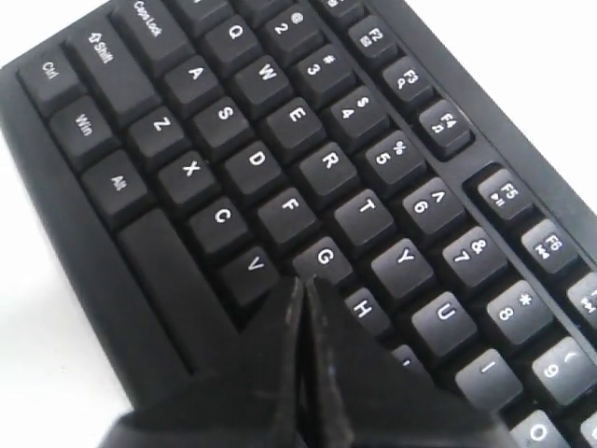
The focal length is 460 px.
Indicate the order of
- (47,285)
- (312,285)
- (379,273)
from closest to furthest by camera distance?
(312,285)
(379,273)
(47,285)

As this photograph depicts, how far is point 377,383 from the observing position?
0.068 meters

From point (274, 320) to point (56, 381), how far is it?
9.9 centimetres

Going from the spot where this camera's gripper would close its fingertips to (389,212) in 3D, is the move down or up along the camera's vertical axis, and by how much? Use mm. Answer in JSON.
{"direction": "up", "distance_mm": 31}

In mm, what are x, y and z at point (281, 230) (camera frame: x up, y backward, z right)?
(-8, -139, -5)

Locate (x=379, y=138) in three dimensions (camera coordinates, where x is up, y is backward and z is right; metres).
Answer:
(0.021, -0.146, 0.026)

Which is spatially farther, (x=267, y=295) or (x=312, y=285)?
(x=267, y=295)

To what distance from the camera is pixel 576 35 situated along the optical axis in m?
0.172

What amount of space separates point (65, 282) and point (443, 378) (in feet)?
0.405

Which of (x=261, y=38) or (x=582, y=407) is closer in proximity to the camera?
(x=582, y=407)

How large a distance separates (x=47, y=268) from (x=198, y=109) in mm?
74

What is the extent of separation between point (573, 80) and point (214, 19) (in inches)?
5.12

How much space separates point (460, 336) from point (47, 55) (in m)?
0.161

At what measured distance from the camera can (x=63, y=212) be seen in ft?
0.494

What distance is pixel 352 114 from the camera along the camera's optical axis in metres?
0.147

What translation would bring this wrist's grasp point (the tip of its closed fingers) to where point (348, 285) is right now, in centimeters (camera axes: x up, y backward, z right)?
(1.0, -1.6, 1.3)

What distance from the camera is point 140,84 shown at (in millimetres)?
153

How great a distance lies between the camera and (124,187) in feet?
0.480

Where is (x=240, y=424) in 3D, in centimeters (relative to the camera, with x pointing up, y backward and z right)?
(-2.5, -5.3, -0.7)

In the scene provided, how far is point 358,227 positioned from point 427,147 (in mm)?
34

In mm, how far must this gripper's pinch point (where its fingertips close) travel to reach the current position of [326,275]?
21

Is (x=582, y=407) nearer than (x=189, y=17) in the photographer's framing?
Yes

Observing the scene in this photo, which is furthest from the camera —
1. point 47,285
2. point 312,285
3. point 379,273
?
point 47,285

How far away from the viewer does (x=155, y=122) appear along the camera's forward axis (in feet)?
0.493

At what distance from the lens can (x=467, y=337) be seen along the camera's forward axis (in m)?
0.129

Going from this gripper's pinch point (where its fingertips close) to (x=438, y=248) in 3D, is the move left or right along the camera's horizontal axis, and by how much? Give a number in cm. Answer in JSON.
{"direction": "right", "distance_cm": 4.0}

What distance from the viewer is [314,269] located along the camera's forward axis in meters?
0.136
